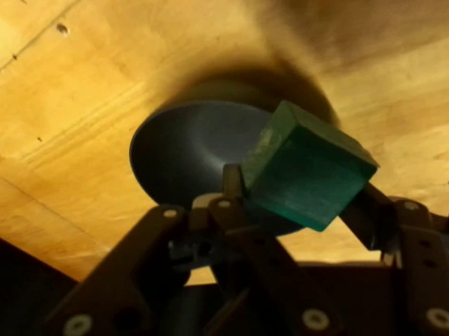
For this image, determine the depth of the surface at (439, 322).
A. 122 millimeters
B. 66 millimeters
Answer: B
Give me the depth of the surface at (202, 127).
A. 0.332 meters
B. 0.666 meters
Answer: A
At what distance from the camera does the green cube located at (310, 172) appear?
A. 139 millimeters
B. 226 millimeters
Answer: A
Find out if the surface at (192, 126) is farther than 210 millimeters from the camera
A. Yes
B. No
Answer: A
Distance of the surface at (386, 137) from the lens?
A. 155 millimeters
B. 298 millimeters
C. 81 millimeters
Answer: B
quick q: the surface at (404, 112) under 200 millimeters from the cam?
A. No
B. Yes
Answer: A
